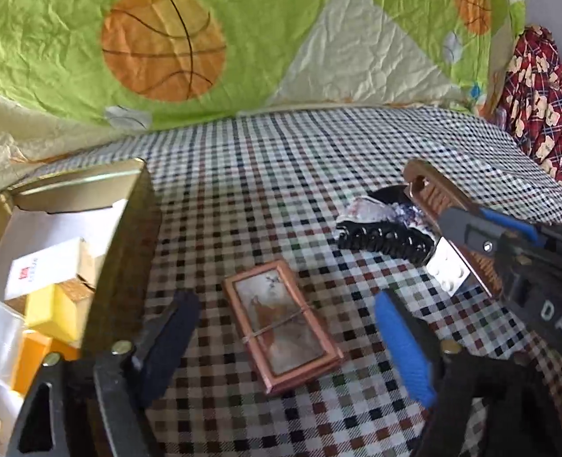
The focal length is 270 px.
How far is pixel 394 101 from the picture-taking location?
0.398 meters

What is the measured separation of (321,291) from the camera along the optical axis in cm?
16.6

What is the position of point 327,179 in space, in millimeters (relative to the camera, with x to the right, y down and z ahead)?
(44, -46, 254)

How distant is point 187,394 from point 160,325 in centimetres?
6.5

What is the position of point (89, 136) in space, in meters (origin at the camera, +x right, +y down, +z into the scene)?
(-0.276, -0.130, 0.302)

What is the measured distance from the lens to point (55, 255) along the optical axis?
5.51 inches

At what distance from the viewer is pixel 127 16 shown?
0.199m

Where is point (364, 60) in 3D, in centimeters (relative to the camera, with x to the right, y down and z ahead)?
(12.5, -25.0, 33.5)

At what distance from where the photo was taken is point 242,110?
13.79 inches

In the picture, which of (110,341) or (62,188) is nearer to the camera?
(110,341)

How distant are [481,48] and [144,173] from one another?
61.8cm

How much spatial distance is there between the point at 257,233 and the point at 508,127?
70.6 cm

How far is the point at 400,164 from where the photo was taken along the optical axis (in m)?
0.280

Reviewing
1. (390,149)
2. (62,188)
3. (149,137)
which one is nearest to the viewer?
(62,188)

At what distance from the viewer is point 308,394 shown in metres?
0.119

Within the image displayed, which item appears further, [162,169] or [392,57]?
[392,57]

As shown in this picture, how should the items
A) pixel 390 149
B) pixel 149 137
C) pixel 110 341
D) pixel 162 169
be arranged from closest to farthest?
pixel 110 341
pixel 162 169
pixel 390 149
pixel 149 137

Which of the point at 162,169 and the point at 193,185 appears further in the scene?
the point at 162,169

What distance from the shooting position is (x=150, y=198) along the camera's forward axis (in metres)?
0.193

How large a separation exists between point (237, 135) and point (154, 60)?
14.7cm

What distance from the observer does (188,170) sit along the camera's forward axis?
272 mm

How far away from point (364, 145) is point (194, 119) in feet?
0.755

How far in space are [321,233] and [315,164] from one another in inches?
3.97
